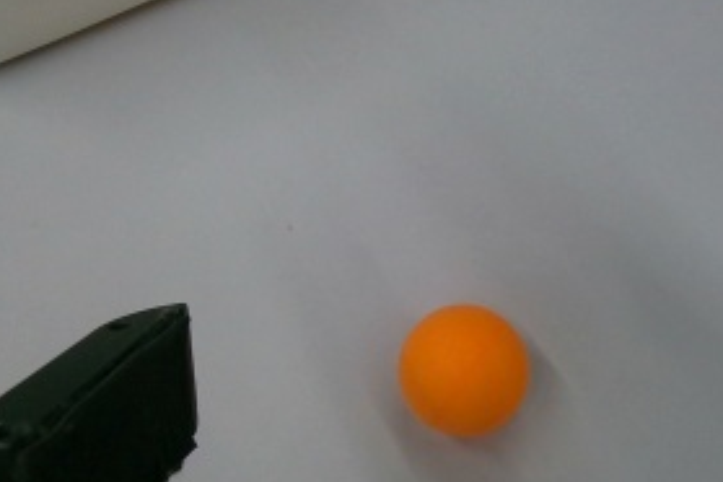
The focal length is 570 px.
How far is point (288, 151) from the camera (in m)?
0.238
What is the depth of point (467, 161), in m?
0.234
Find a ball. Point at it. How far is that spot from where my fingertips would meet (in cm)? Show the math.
Where the fingertips would meet: at (455, 312), depth ≈ 11.2 cm
Ball: at (465, 369), depth ≈ 15.7 cm
Forward = object depth - fingertip depth = 15.7 - 11.2 = 4.5 cm
Right of the fingertips ≈ 0.6 cm
Down from the fingertips ≈ 1.8 cm
Straight-line distance = √(forward² + right² + down²) = √(4.5² + 0.6² + 1.8²) = 4.9 cm
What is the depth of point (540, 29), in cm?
26.7
